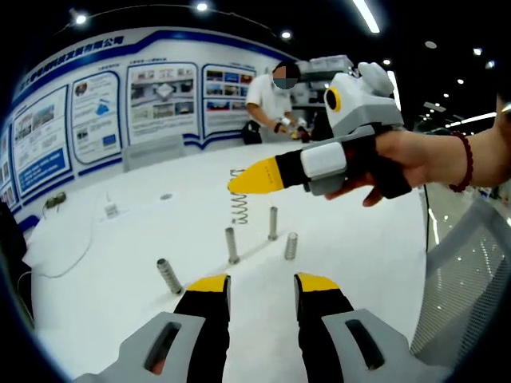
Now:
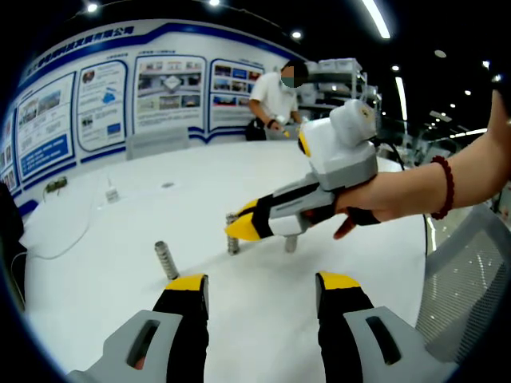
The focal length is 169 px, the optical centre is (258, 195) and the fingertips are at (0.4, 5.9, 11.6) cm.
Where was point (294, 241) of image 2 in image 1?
[294, 247]
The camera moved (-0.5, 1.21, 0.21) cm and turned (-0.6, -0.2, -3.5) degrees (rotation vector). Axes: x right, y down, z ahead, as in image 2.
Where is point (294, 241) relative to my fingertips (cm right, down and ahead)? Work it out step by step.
Same point in image 1: (294, 247)
Lens distortion: small
Without the rotation = (294, 247) rotated by (0.6, 0.2, 3.5) degrees = (291, 247)
Parallax in y = 247 - 241 = 6 px, too small to triangulate
Depth by eye ≈ 23.8 cm
Right of the camera ≈ 5.3 cm
Down from the camera ≈ 6.8 cm
Offset = (right, down, depth) - fingertips = (5.3, 6.8, 23.8) - (0.4, 5.9, 11.6) = (4.9, 0.9, 12.2) cm
Between the fingers? no
